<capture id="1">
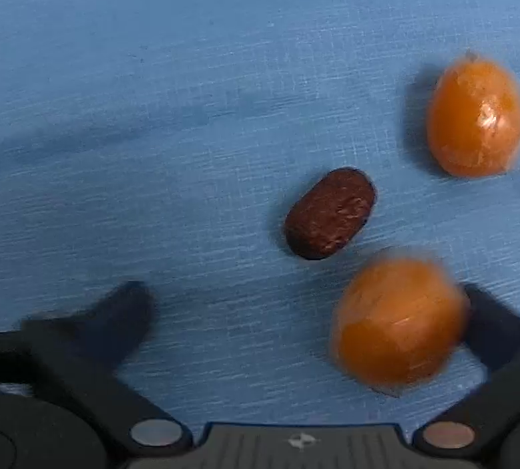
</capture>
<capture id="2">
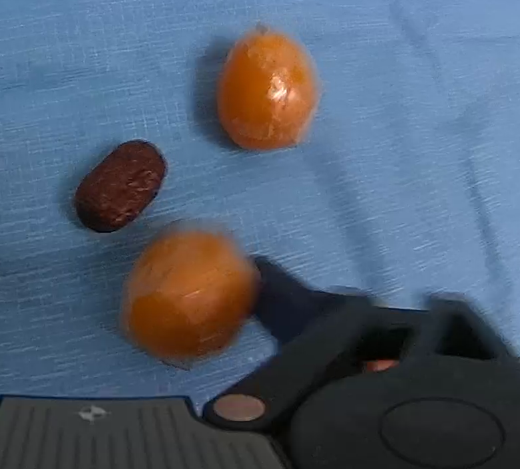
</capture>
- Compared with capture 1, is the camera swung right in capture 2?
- yes
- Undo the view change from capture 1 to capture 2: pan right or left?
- left
